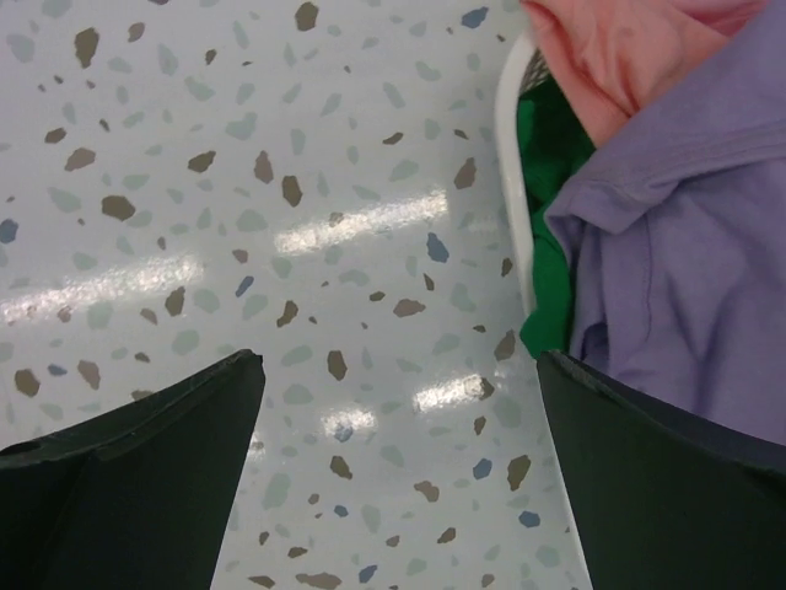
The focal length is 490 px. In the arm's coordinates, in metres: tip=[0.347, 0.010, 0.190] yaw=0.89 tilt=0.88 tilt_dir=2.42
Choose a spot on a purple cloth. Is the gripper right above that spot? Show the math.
Purple cloth: at (669, 221)
Going straight down, the gripper lands at: (388, 328)
Gap right in the image: about 0.119 m
Gap up in the image: about 0.052 m
Image right, in the arm's axes = (cos(yaw), sin(yaw)) = (cos(0.89), sin(0.89)) = (0.629, 0.777)
Image up, in the arm's axes = (-sin(yaw), cos(yaw)) = (-0.777, 0.629)
Move = gap right * image right + gap up * image up = 0.119 * (0.629, 0.777) + 0.052 * (-0.777, 0.629) = (0.034, 0.125) m
Target = tip + move = (0.347, 0.010) + (0.034, 0.125) = (0.381, 0.135) m
Distance to move = sqrt(0.034^2 + 0.125^2) = 0.130 m
Lined up (within 0.02 m)? 0.130 >= 0.02, so no
